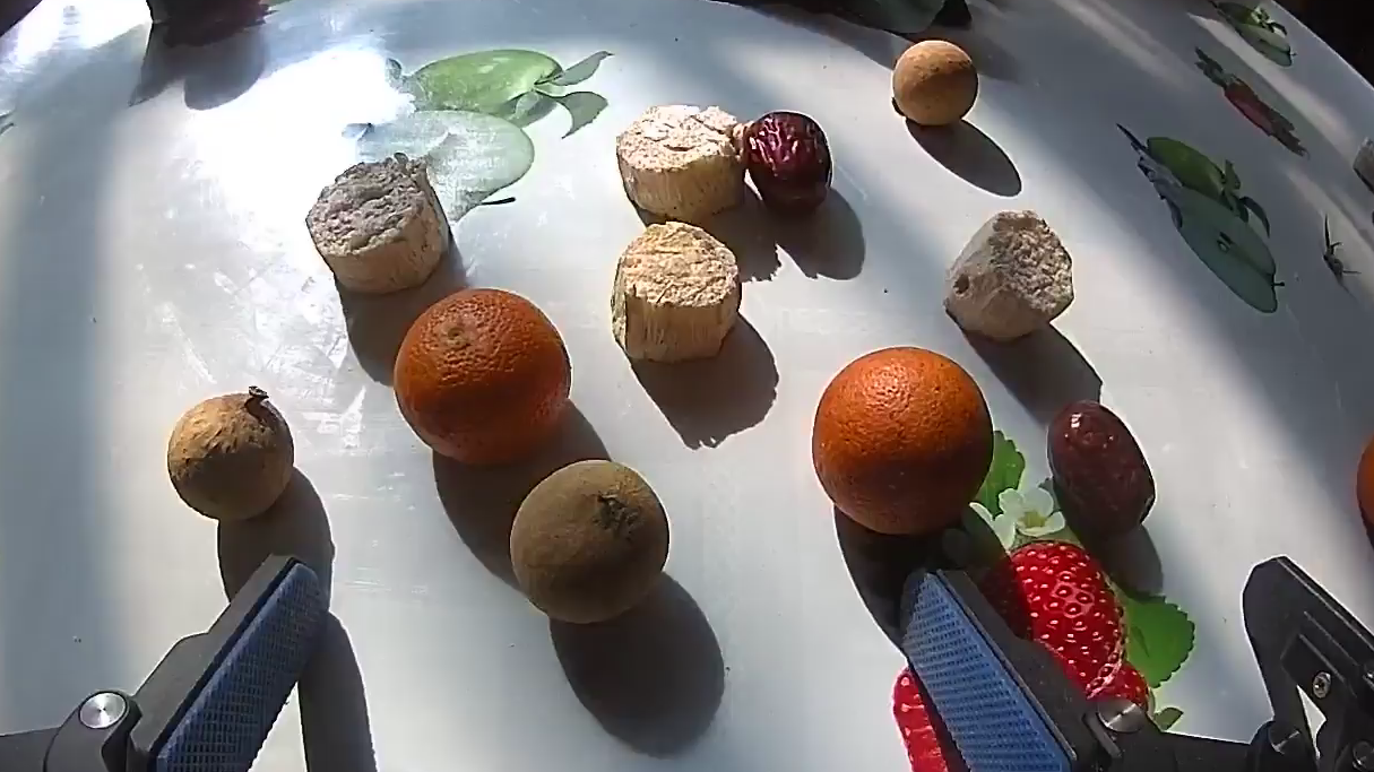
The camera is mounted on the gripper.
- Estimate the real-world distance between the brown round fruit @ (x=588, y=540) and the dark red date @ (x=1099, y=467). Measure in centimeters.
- ~9.9 cm
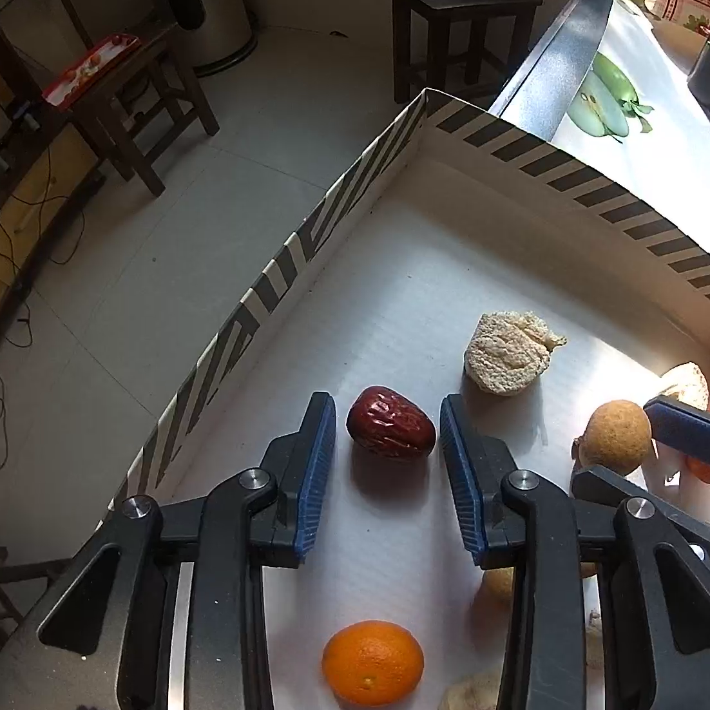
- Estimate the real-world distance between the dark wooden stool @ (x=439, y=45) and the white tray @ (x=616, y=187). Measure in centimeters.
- ~96.6 cm
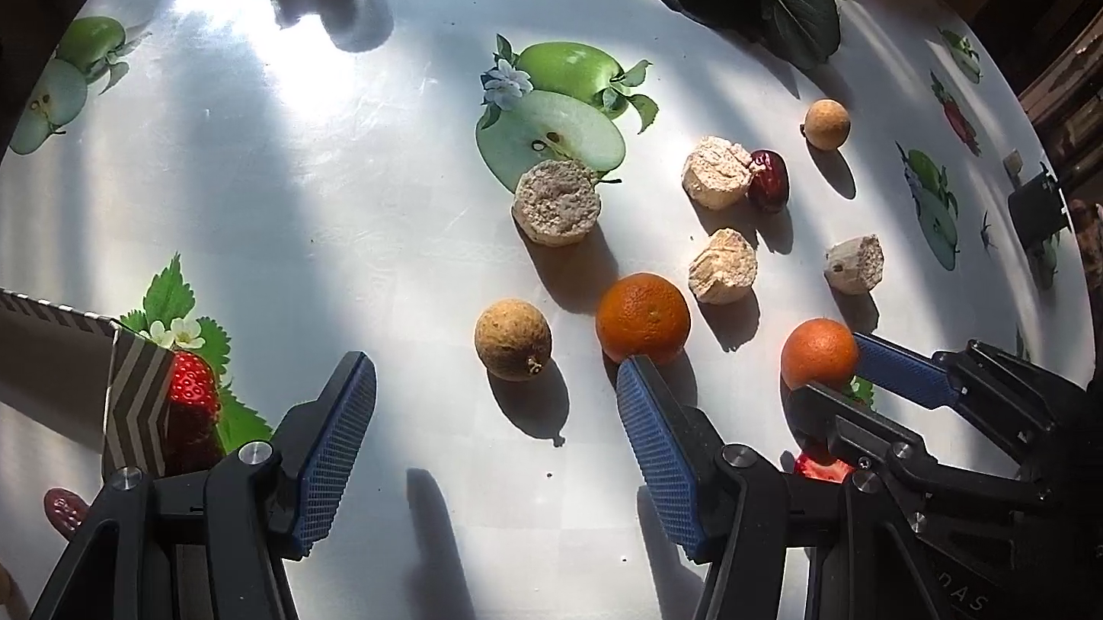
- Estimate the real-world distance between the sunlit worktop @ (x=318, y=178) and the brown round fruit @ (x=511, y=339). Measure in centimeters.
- ~9.6 cm
